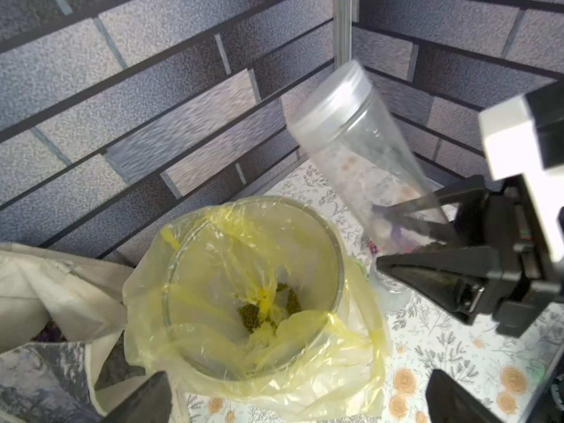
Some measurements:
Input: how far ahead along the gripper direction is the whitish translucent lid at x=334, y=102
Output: It's 9.6 cm.
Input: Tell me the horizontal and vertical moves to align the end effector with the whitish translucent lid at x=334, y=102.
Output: The move is 2.1 cm to the right and 8.2 cm up.
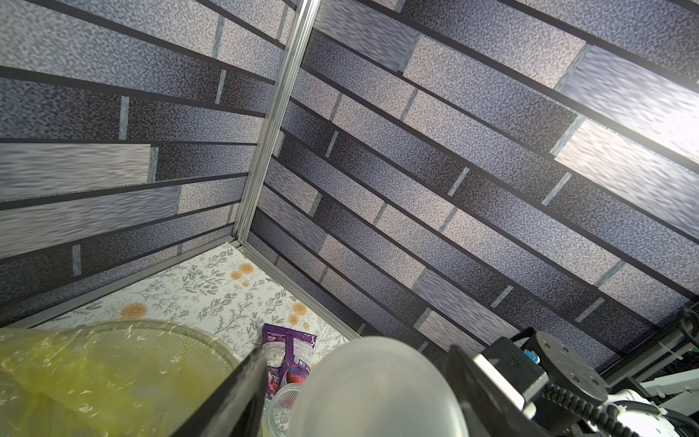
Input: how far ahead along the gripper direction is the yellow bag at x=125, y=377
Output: It's 8.5 cm.
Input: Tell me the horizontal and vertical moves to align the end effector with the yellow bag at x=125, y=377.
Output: The move is 22.1 cm to the left and 14.9 cm down.
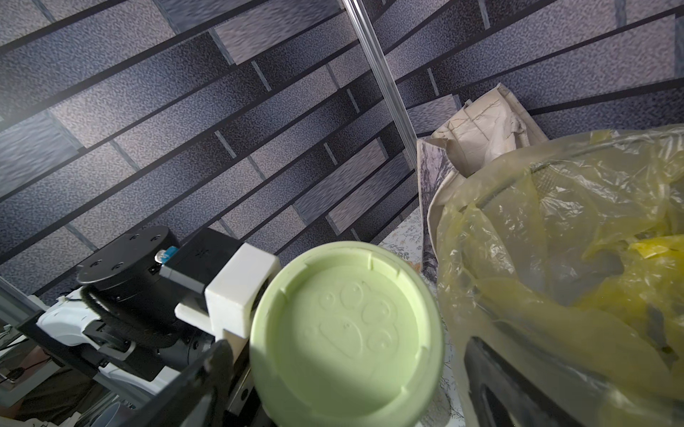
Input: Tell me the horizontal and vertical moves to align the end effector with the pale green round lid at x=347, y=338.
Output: The move is 0.0 cm to the right and 0.5 cm up.
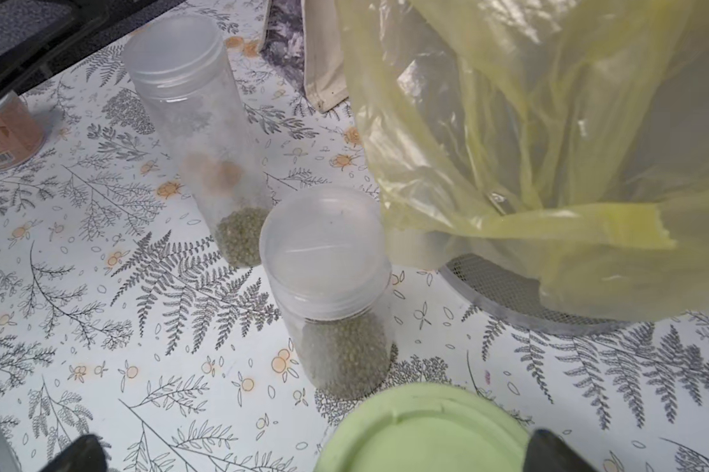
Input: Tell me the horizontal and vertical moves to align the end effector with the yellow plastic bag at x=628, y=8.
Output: The move is 7.7 cm to the right and 8.3 cm up.
